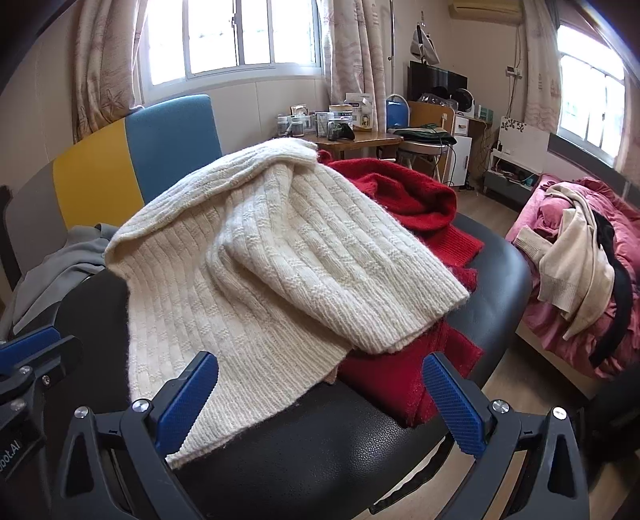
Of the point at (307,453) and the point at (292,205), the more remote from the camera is the point at (292,205).
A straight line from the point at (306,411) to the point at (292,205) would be 21.2cm long.
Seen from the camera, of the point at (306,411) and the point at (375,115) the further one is the point at (375,115).
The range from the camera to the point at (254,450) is 16.5cm.
